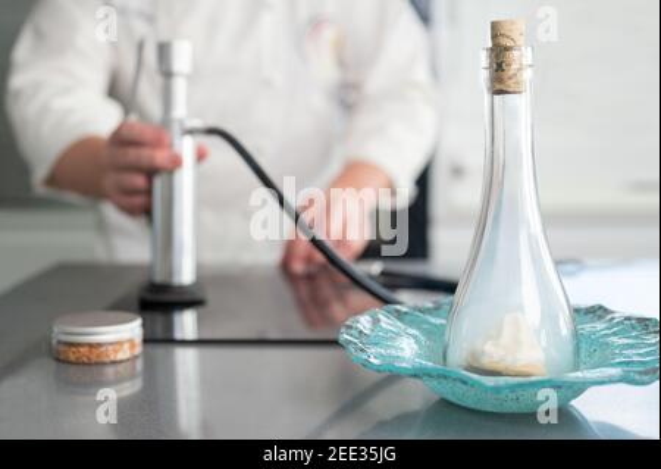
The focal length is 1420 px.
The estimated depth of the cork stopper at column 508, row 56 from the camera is 0.95m.
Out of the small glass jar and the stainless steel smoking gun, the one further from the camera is the stainless steel smoking gun.
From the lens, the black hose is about 1.28m away.
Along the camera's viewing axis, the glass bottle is 1.00m out.
